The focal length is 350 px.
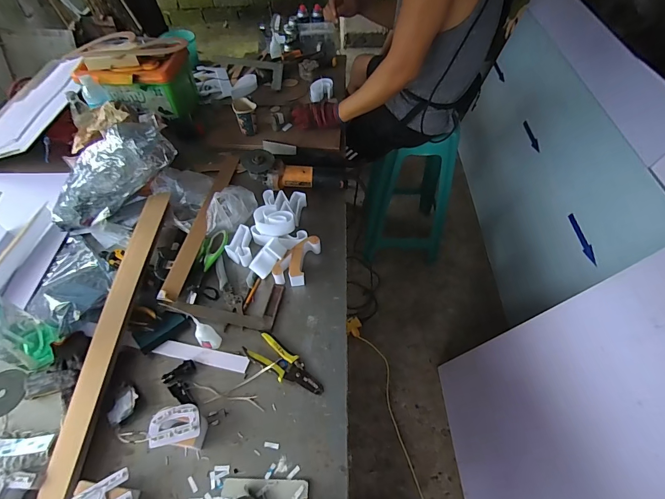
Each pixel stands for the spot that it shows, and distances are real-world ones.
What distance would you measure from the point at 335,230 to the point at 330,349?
0.311 m

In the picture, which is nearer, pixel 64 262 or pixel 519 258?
pixel 64 262

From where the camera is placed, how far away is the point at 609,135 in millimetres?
1156

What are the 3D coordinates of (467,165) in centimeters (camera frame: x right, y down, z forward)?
(78.5, -48.3, 200.0)

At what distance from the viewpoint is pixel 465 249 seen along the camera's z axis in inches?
70.85

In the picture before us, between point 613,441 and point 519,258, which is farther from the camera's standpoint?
point 519,258

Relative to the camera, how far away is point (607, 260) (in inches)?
43.35

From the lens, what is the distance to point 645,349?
2.492 ft

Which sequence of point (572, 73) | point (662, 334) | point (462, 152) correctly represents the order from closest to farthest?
point (662, 334) < point (572, 73) < point (462, 152)

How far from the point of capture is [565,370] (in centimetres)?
90.5

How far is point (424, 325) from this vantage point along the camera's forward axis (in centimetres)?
155.8

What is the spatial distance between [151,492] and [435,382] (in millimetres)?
1075

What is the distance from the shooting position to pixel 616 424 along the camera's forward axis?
31.31 inches

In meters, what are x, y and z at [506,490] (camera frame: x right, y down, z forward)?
(0.488, 0.673, 0.967)

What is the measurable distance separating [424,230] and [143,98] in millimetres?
1481

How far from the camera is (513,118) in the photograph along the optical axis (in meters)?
1.676

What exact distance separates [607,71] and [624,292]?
0.861 meters

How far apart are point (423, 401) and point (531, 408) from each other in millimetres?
439

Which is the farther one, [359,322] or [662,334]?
[359,322]

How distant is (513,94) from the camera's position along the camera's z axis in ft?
5.572

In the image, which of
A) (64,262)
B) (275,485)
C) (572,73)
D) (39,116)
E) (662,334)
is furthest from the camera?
(572,73)

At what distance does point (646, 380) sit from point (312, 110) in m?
1.093

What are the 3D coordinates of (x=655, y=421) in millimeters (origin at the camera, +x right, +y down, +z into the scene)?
(684, 364, 733)
